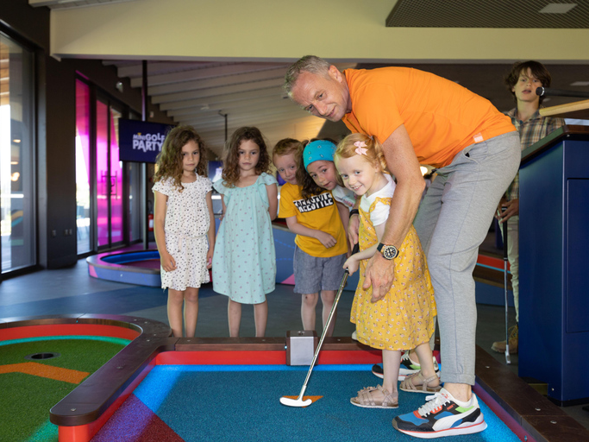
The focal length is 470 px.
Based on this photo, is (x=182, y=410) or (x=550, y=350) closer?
(x=182, y=410)

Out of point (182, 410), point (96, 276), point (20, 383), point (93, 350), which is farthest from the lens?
point (96, 276)

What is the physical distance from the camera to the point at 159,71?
9.05 metres

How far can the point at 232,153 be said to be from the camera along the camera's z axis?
2.56 metres

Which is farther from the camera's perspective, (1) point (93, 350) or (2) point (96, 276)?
(2) point (96, 276)

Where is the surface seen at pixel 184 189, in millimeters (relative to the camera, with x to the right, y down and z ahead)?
(-607, -174, 2609)

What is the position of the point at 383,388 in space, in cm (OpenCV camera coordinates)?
(29, 54, 153)

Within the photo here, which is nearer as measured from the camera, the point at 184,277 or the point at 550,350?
the point at 550,350

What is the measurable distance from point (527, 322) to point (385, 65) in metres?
5.42

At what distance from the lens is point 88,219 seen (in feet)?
26.9

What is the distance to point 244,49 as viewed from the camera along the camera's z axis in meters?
6.09

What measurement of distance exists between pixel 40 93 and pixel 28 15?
0.95 m

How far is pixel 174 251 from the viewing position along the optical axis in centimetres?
256

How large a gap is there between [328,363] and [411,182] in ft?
2.92

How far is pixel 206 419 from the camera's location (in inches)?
53.9

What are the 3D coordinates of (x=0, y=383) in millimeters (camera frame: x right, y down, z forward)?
(-1122, 620, 1794)

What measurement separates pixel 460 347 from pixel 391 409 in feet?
1.01

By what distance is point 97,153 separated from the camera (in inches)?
327

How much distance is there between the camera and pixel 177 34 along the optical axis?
6.12m

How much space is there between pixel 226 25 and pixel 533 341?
17.9ft

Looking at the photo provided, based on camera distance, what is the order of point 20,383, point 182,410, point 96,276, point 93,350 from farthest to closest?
point 96,276, point 93,350, point 20,383, point 182,410

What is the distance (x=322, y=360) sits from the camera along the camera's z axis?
1890 mm

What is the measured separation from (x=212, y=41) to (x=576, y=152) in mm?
5240
